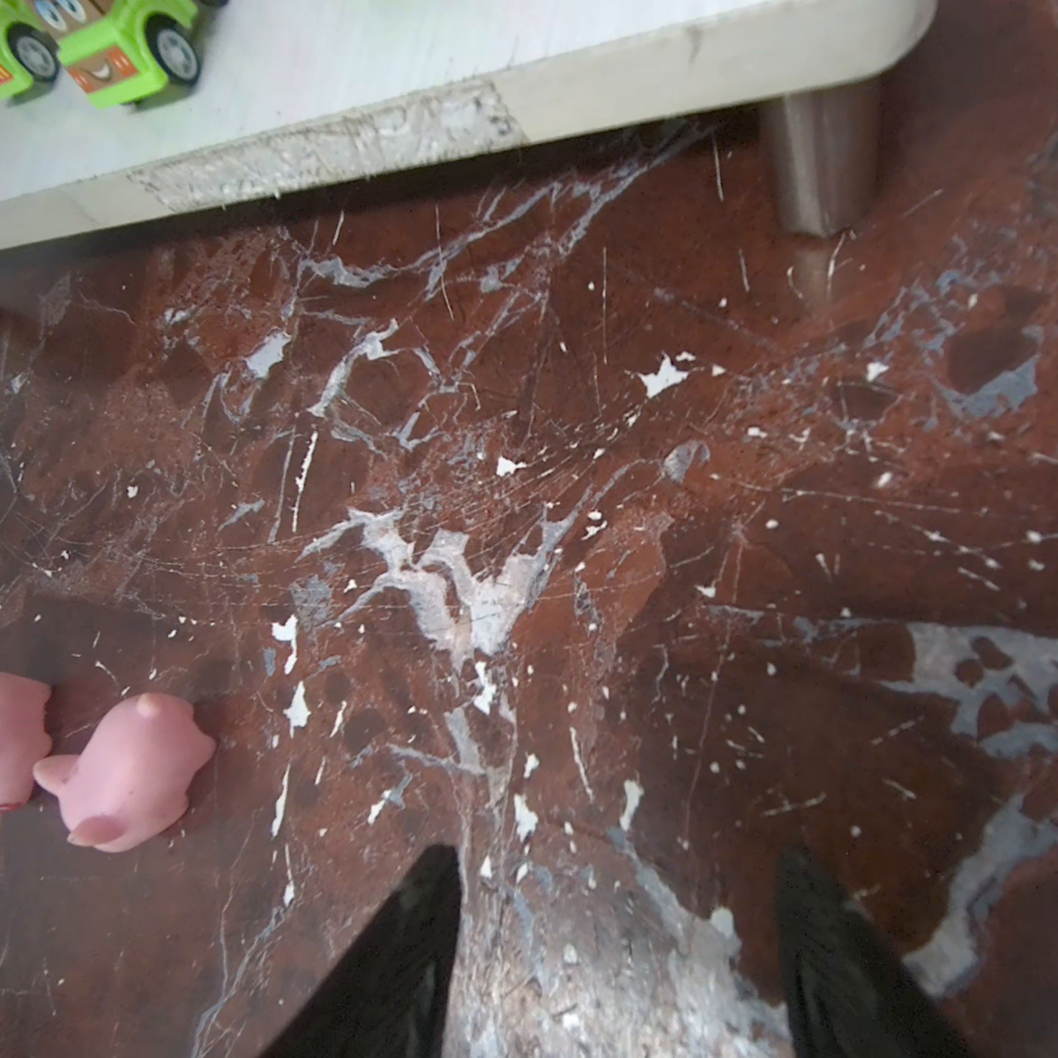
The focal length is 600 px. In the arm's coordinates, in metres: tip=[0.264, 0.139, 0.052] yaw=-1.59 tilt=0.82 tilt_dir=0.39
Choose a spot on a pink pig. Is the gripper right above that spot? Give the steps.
Pink pig: pixel (116, 784)
Spot straight below the gripper: (680, 826)
Error right in the image ≈ -0.159 m
Error up in the image ≈ 0.006 m
Image right, in the arm's axes = (cos(yaw), sin(yaw)) = (cos(-1.59), sin(-1.59)) = (-0.019, -1.000)
Image up, in the arm's axes = (-sin(yaw), cos(yaw)) = (1.000, -0.019)
Move = error right × image right + error up × image up = -0.159 × (-0.019, -1.000) + 0.006 × (1.000, -0.019) = (0.009, 0.159) m
Goal = tip + move = (0.264, 0.139) + (0.009, 0.159) = (0.273, 0.298) m
Length of the move = √(0.009² + 0.159²) = 0.159 m
Lined up (within 0.02 m)? 0.159 ≥ 0.02, so no
